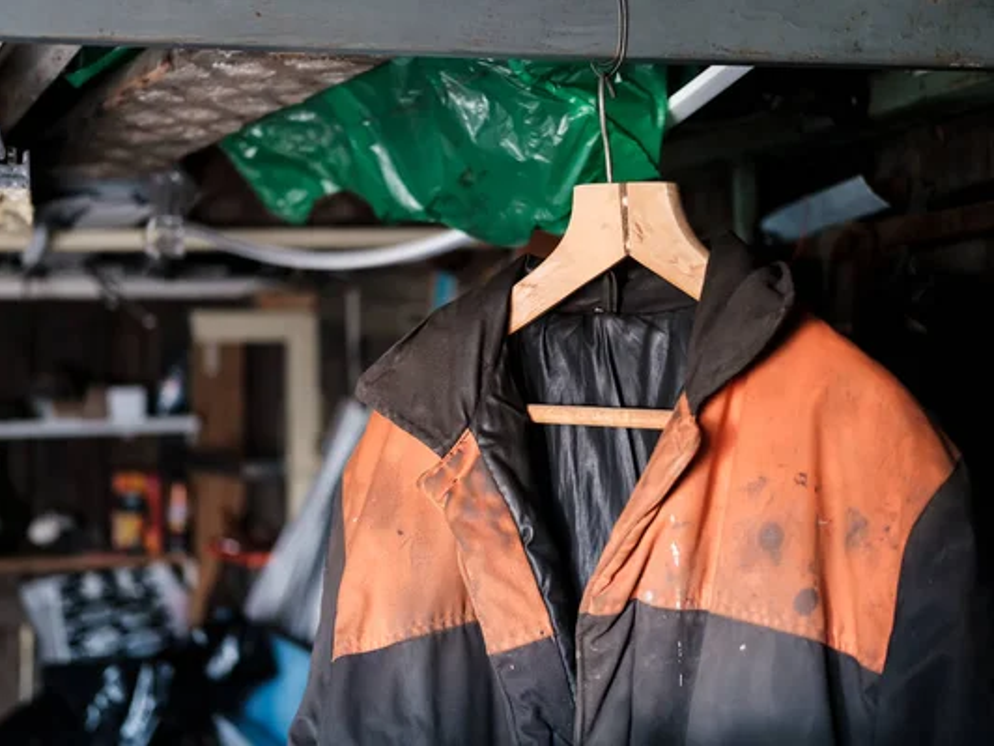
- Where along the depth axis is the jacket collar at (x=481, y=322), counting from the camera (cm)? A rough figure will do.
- 143 cm.
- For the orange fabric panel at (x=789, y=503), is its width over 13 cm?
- Yes.
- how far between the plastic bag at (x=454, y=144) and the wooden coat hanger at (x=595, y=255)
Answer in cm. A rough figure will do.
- 34 cm.
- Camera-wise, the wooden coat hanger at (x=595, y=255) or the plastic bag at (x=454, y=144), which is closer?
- The wooden coat hanger.
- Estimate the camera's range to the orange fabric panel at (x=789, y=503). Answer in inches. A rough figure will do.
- 51 in.
